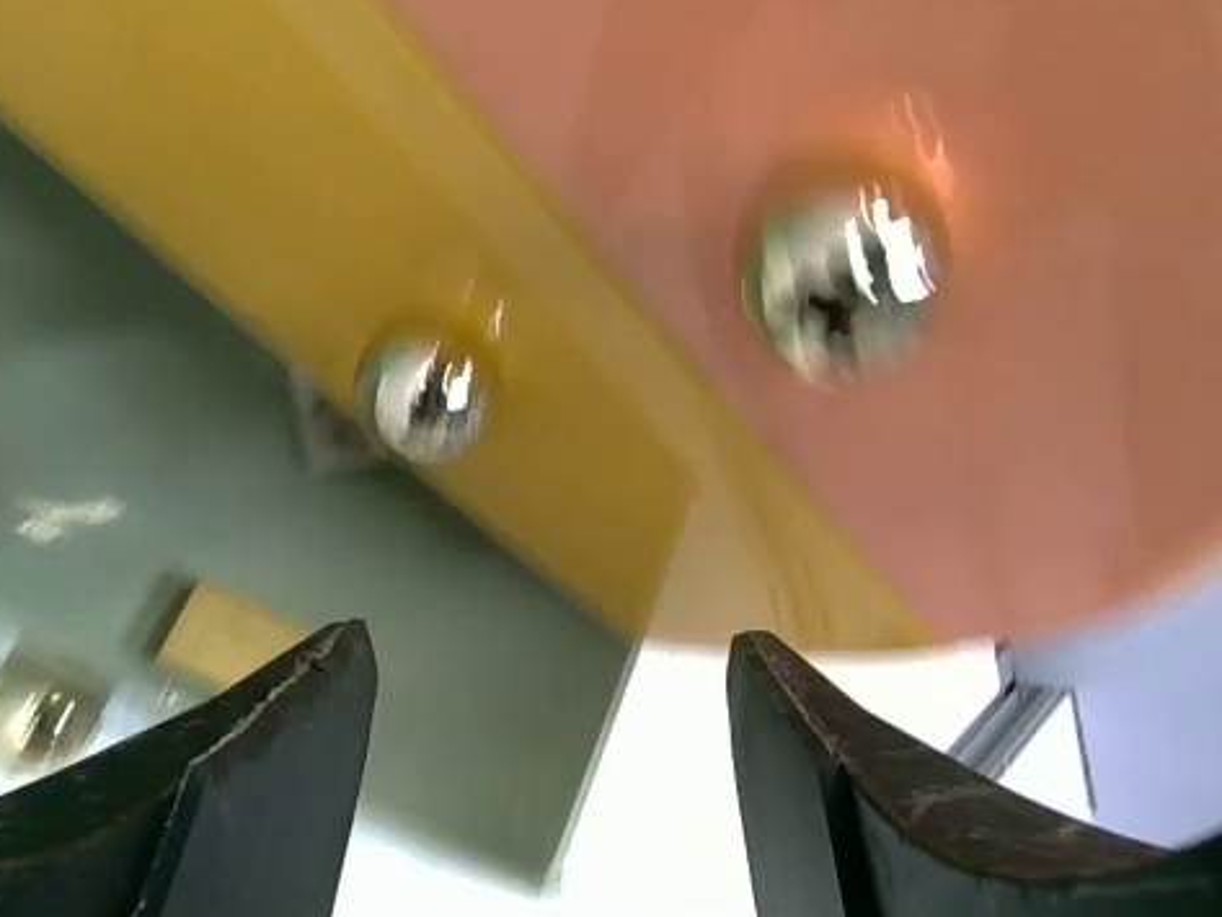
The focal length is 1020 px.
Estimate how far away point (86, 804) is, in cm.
8.2
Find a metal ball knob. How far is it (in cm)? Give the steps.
Position in the image: (422, 386)
Opposite edges: (362, 402), (486, 402)
Apparent span = 486 − 362 = 124 px
Real span ≈ 2.0 cm
Distance = focal length × real span / apparent span = 1020 × 2.0 / 124 = 16.5 cm
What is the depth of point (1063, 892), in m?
0.044
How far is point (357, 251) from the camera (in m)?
0.156
